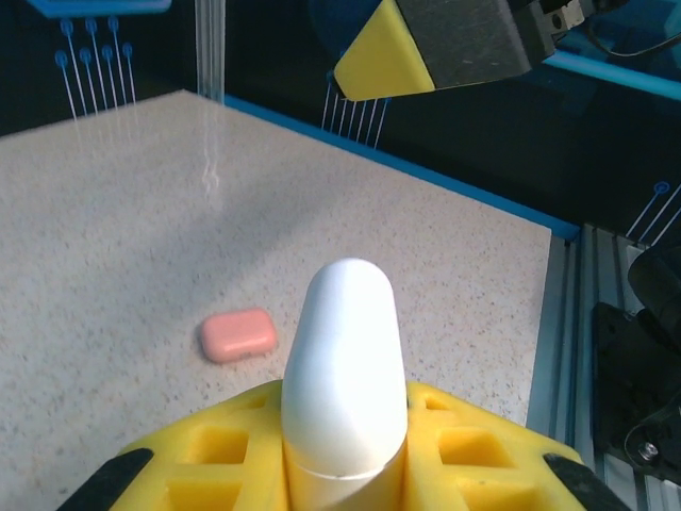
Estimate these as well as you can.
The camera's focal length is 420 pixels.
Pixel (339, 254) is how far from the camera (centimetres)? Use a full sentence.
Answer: The range from the camera to pixel (339, 254) is 47.2 cm.
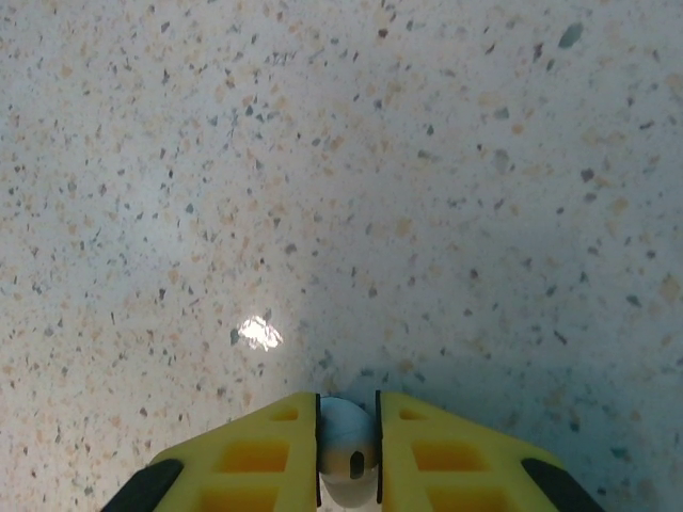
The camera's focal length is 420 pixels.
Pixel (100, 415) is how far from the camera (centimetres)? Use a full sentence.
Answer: The range from the camera to pixel (100, 415) is 12.9 cm.
